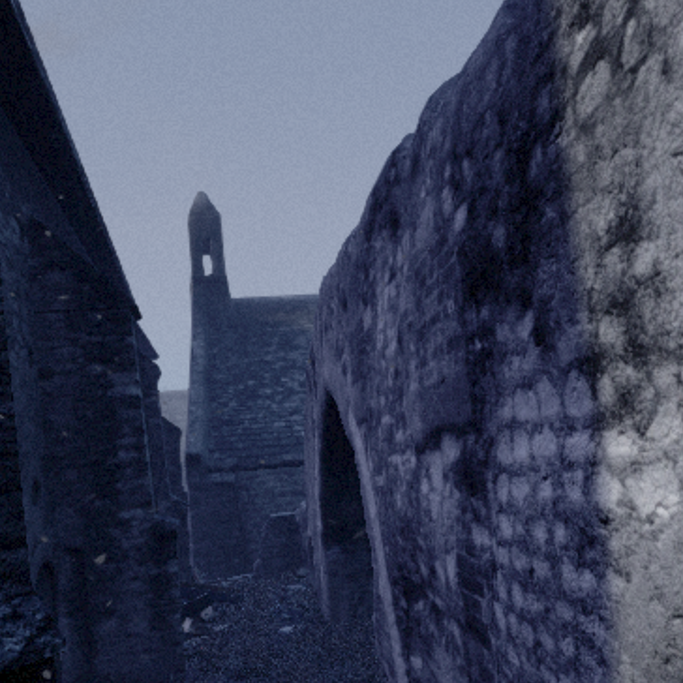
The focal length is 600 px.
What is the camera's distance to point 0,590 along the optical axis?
2.50m

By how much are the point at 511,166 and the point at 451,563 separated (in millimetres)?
1670

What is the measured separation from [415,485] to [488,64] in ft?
6.37

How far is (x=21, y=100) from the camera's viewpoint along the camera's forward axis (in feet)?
22.4

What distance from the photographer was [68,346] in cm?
731

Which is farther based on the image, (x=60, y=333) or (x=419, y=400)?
(x=60, y=333)

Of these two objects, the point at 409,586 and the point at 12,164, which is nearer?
the point at 409,586

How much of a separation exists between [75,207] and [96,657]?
669 cm

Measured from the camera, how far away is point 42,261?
7427 millimetres

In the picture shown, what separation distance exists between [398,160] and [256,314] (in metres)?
18.9

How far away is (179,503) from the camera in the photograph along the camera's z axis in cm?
1122

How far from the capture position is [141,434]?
729 centimetres

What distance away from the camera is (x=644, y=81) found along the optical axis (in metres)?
1.38

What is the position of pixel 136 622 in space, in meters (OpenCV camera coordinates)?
(-2.56, 3.49, 6.82)

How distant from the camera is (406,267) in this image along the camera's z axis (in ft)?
11.3

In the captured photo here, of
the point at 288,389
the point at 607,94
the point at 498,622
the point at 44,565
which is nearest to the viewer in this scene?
the point at 607,94

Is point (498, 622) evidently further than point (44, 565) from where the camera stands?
No

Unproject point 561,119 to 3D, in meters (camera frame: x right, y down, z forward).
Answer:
(0.55, -0.54, 1.70)

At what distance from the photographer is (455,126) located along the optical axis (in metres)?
2.52

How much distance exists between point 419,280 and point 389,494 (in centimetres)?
147

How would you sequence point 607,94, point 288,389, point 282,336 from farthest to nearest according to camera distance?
point 282,336
point 288,389
point 607,94

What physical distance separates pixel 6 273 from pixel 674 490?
22.3 ft

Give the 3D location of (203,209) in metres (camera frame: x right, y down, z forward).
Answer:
(-5.21, -4.73, 22.81)
